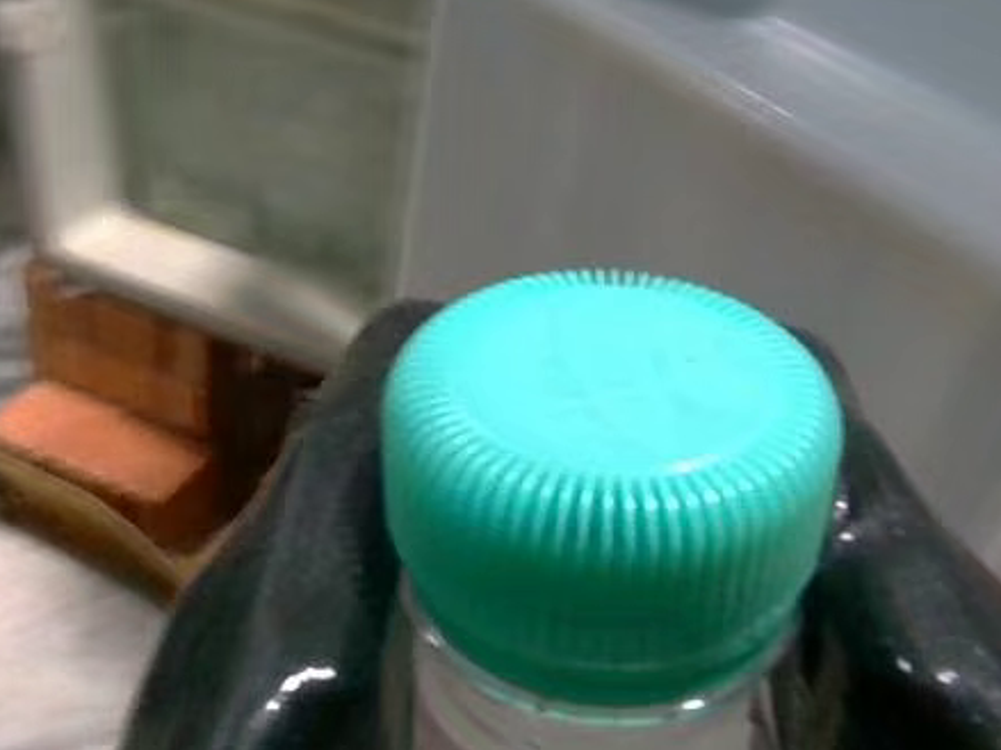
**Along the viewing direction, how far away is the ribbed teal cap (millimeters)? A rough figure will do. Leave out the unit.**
58

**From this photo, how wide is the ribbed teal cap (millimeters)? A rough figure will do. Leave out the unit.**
30

